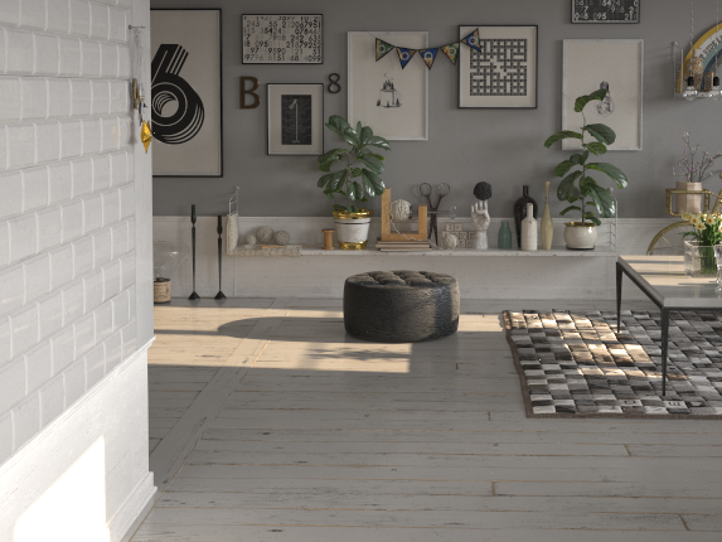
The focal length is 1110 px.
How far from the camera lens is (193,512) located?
417 centimetres

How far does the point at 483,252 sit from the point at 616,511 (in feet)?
12.8

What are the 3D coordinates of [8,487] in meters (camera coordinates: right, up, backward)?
(-0.90, -0.55, -2.96)

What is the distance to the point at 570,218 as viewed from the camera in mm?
8082

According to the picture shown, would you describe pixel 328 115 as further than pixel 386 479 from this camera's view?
Yes

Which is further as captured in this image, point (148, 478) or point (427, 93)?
point (427, 93)

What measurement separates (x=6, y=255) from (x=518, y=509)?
2.16 metres

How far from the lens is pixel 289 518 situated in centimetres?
409

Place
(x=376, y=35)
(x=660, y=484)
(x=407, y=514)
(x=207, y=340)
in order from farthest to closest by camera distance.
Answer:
(x=376, y=35)
(x=207, y=340)
(x=660, y=484)
(x=407, y=514)

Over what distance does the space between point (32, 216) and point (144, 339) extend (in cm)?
123

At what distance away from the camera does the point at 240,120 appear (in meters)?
8.17

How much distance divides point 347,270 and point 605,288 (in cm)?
190

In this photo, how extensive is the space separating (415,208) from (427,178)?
0.24 m

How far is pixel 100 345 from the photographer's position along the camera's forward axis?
11.9 feet

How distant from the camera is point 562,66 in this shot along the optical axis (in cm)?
793

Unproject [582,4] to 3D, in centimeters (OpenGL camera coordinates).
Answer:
(160, 191, -783)

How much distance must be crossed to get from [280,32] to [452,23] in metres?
1.26

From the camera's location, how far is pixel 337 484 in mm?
4428

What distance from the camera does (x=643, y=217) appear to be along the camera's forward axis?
8068 millimetres

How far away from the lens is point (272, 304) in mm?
8042

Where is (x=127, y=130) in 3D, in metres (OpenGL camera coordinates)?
(-0.80, 0.48, -3.84)

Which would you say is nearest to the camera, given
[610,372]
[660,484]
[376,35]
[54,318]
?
[54,318]
